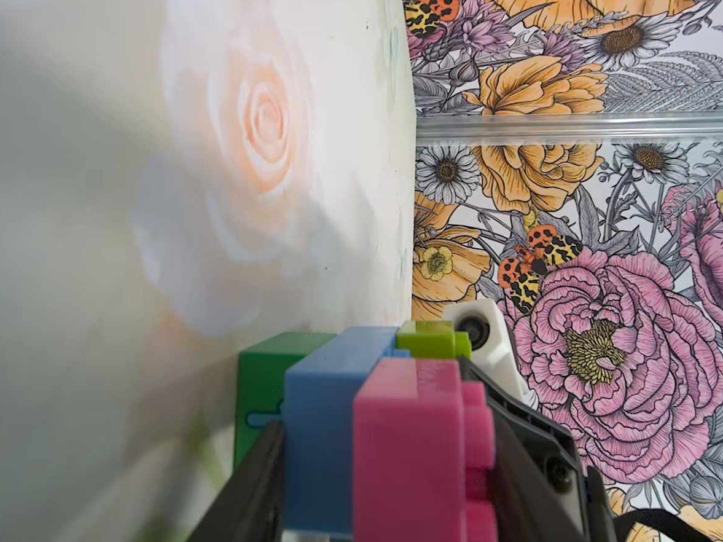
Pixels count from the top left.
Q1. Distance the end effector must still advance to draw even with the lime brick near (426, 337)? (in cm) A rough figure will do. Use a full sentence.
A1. In the gripper's forward direction, the gap from the tips to the lime brick near (426, 337) measures 5 centimeters.

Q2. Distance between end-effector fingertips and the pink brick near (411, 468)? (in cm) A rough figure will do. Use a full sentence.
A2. The distance from the fingertips to the pink brick near (411, 468) is 3 centimeters.

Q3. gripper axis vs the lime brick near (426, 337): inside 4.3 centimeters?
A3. Yes

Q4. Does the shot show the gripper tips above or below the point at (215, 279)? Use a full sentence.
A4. The gripper tips appear below the point at (215, 279) in the shot.

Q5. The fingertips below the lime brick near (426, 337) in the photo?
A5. Yes.

